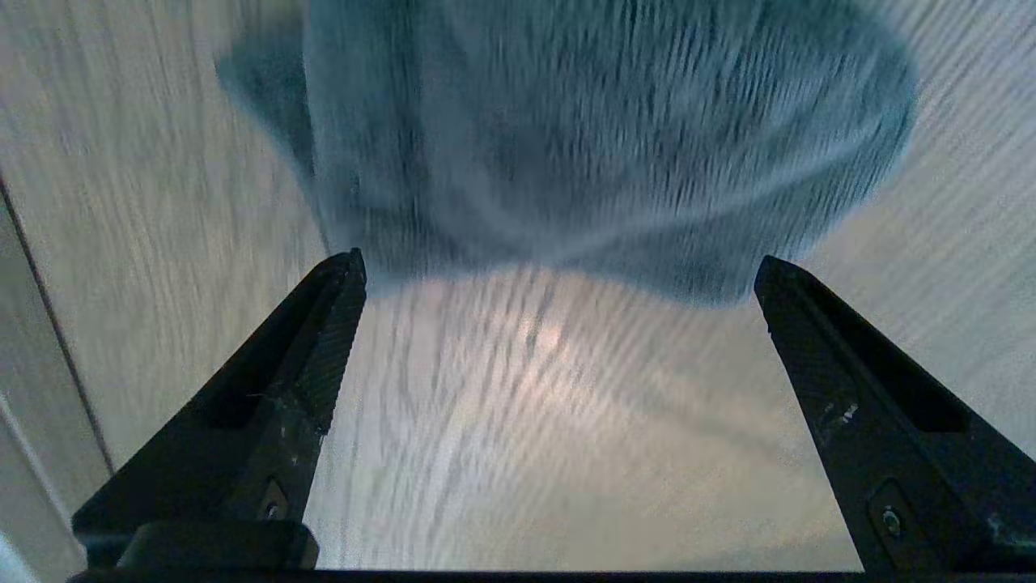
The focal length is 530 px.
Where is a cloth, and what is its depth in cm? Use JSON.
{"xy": [638, 142], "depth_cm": 14.4}
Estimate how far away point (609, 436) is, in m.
0.256
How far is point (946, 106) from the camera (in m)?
0.146
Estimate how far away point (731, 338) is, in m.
0.209
